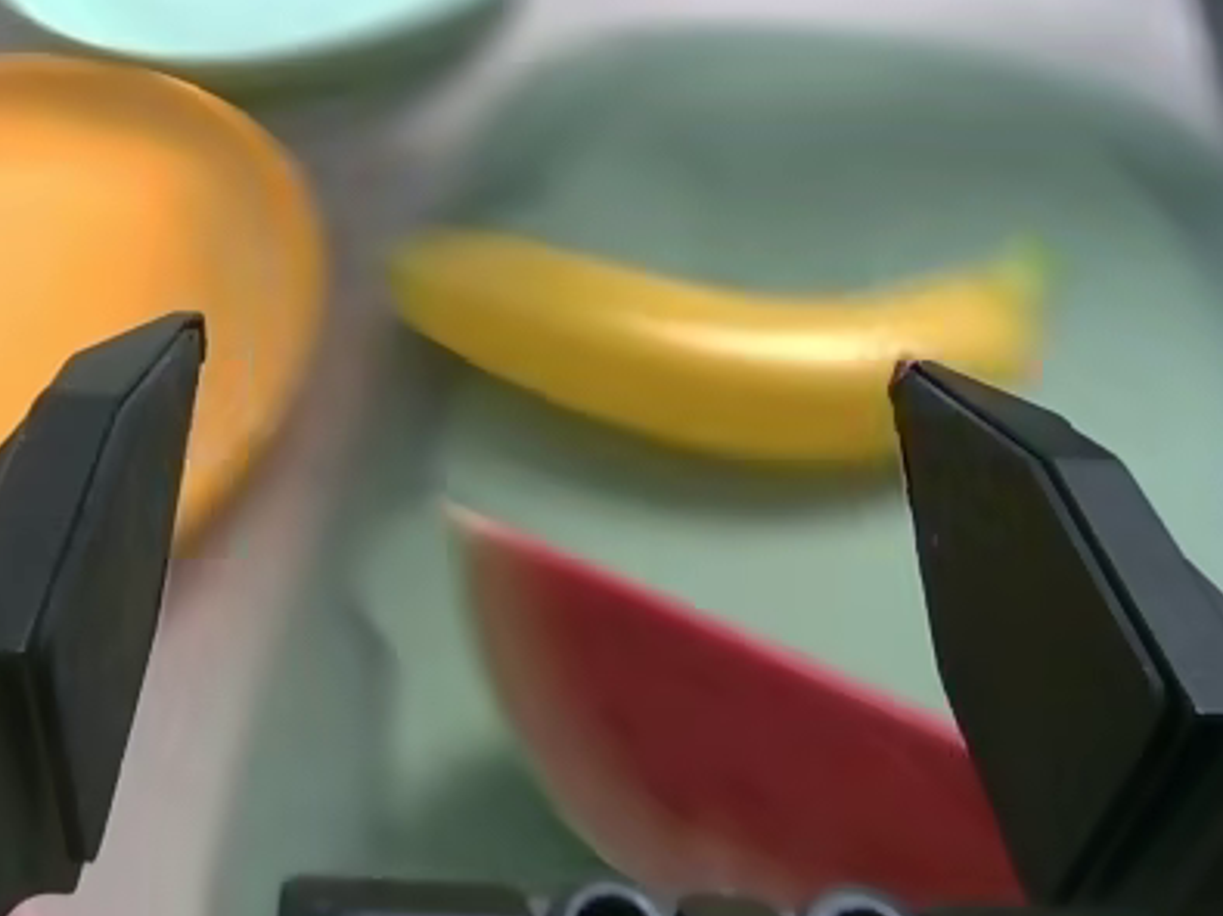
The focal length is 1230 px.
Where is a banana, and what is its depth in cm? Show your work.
Position in the image: (706, 371)
Endpoints: (433, 341), (1035, 357)
Size in pixels = sqrt((1035 - 433)^2 + (357 - 341)^2) = 602 px
True size: about 14.2 cm
Distance from the camera = focal length * true size / size in pixels = 1230 * 14.2 / 602 = 29.0 cm
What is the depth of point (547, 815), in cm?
22.8
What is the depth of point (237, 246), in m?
0.338
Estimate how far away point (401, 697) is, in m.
0.248
